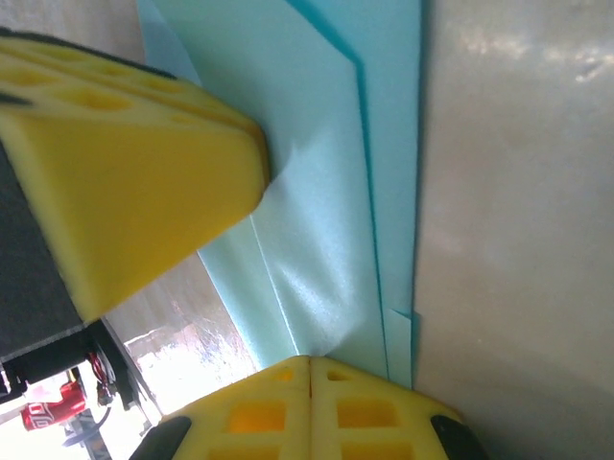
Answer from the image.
Q1. Is pixel [506, 123] at a shallower depth than pixel [298, 274]? Reply YES or NO.
A1. YES

Q2. Looking at this photo, what's the depth of pixel [395, 306]? Give it in cm.
A2. 6.8 cm

Q3. Tell me the distance between the camera and pixel [189, 66]. Give it in cm.
A3. 9.1 cm

Q4. How far is pixel [91, 115] from where the picture was taken? Give it in cm.
A4. 5.5 cm

Q5. Pixel [251, 104] is how far from the camera? Give it in cm.
A5. 7.8 cm

Q6. distance from camera to pixel [51, 418]? Give it in cm.
A6. 74.9 cm

Q7. Find the distance between pixel [251, 104] and pixel [395, 306]. Give it in cm.
A7. 4.9 cm

